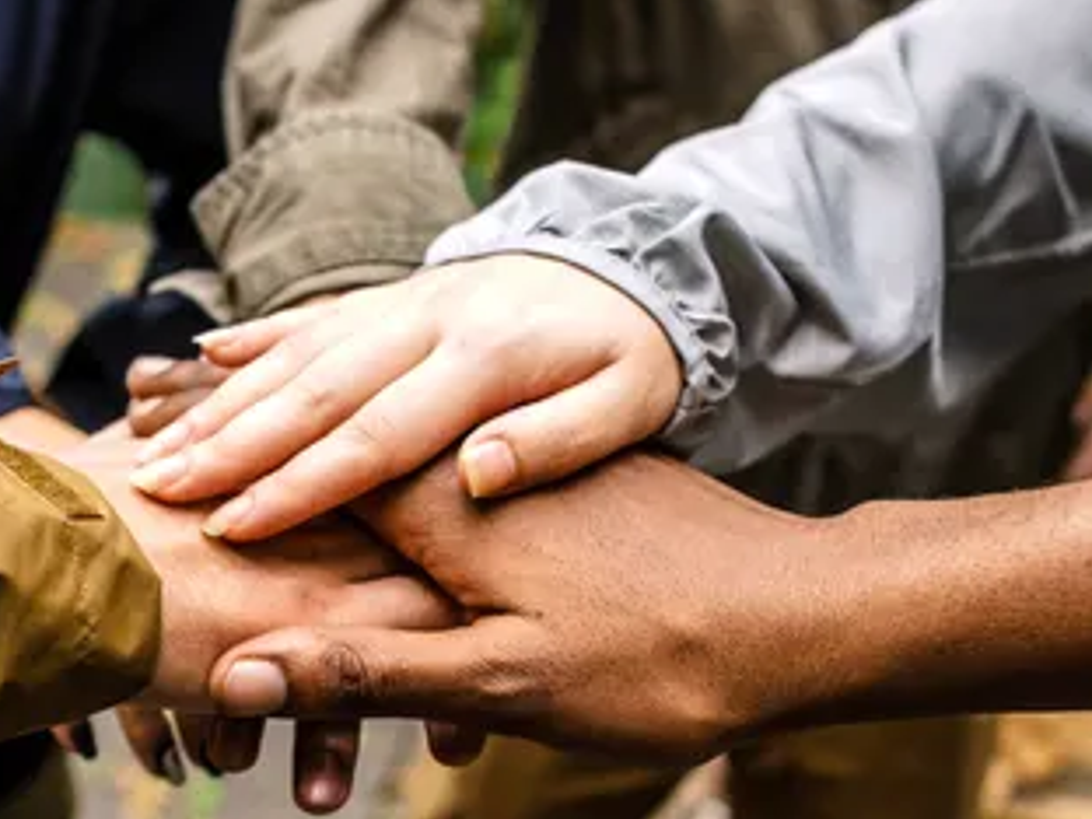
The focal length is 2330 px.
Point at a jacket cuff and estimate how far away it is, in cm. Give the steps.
Location: (330, 208)
Edge pixels: (211, 246), (456, 162)
Span in the image = √((456 - 211)² + (246 - 162)²) = 259 px
Actual span ≈ 12.1 cm
Distance = focal length × actual span / span in the image = 2330 × 12.1 / 259 = 108.9 cm
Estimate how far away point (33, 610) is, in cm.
83.7
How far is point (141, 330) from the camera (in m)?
1.124
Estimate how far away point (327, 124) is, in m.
1.091
